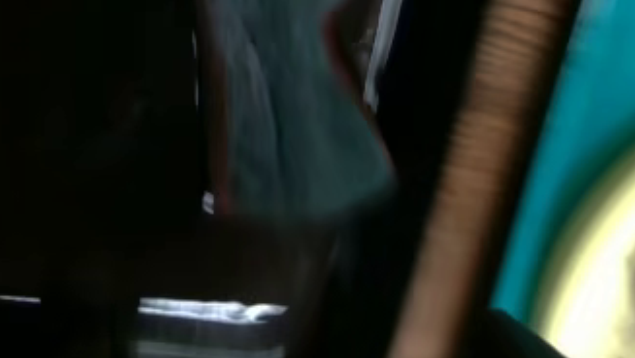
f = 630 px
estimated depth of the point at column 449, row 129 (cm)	19
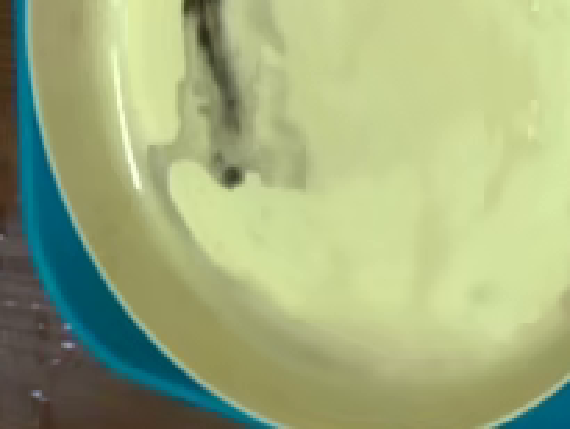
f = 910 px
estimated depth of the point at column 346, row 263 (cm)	25
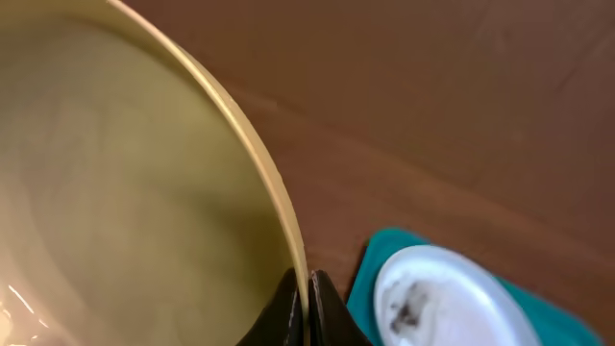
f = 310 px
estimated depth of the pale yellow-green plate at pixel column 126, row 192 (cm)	13
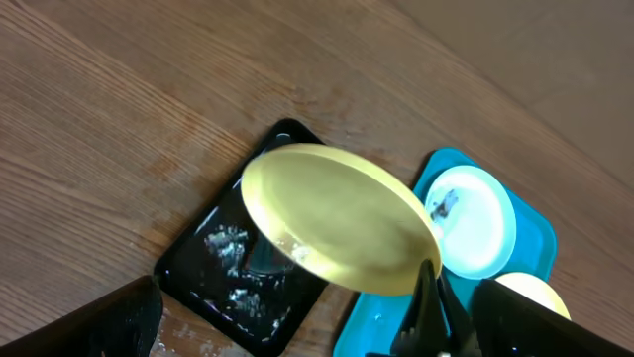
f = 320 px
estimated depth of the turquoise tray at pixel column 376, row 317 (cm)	48
